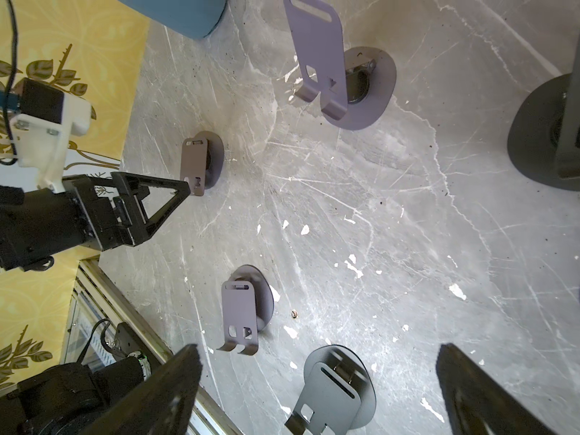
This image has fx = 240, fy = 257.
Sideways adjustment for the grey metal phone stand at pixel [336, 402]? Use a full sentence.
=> Laterally, the grey metal phone stand at pixel [336, 402] lies away from the gripper tips by 2.3cm right.
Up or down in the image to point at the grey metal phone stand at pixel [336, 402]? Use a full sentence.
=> Aiming the end effector at the grey metal phone stand at pixel [336, 402] requires, in the camera image, a move down.
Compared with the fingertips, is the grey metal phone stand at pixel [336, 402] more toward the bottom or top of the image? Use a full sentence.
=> The grey metal phone stand at pixel [336, 402] is closer to the bottom edge than the fingertips.
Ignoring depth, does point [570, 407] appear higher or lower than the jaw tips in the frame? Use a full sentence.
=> Point [570, 407] is lower in the frame.
